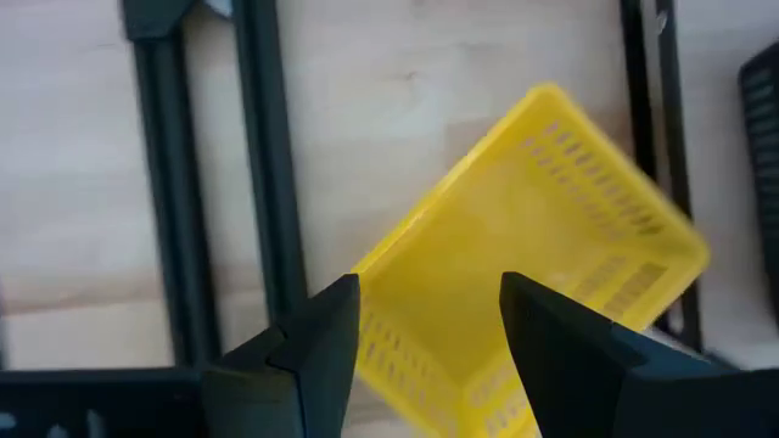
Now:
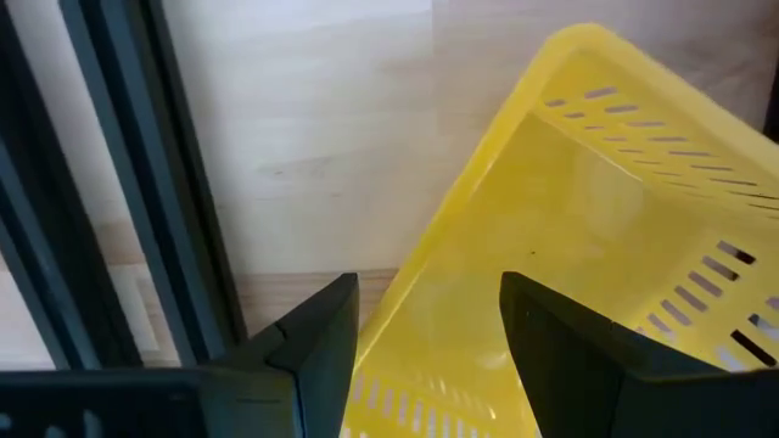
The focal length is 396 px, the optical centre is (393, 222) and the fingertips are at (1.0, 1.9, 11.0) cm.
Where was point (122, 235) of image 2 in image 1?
[233, 273]
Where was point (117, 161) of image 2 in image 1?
[258, 212]
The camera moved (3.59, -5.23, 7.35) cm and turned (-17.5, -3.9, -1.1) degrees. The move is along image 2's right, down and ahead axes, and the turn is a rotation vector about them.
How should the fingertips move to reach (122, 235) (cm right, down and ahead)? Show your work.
In image 1: (233, 273)
Lens distortion: small
Without the rotation = (233, 273) rotated by (17.5, 3.9, 1.1) degrees = (263, 148)
Parallax in x = 263 - 122 = 141 px
Pixels from centre = 263 - 393 = -130 px
Depth = (focal length * move right - pixels from centre * move ahead) / parallax = (396 * 3.59 - (-130) * 7.35) / 141 = (1421.64 - (-955.5)) / 141 = 2377.14 / 141 = 16.9 cm
Right of the camera = (x - centre x) * depth / focal length = (122 - 393) * 16.9 / 396 = -11.6 cm
Down from the camera = (y - centre y) * depth / focal length = (235 - 222) * 16.9 / 396 = 0.6 cm
Offset = (right, down, depth) - fingertips = (-11.6, 0.6, 16.9) - (1.0, 1.9, 11.0) = (-12.6, -1.3, 5.9) cm
Would the fingertips close on that exact spot? no
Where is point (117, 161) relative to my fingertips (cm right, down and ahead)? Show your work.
In image 1: (258, 212)
Lens distortion: small
Without the rotation = (258, 212) rotated by (17.5, 3.9, 1.1) degrees = (282, 85)
Parallax in x = 282 - 117 = 165 px
Pixels from centre = 282 - 393 = -111 px
Depth = (focal length * move right - pixels from centre * move ahead) / parallax = (396 * 3.59 - (-111) * 7.35) / 165 = (1421.64 - (-815.85)) / 165 = 2237.49 / 165 = 13.6 cm
Right of the camera: about -9.6 cm
Down from the camera: about -2.2 cm
Offset = (right, down, depth) - fingertips = (-9.6, -2.2, 13.6) - (1.0, 1.9, 11.0) = (-10.6, -4.1, 2.6) cm
Would the fingertips close on that exact spot? no
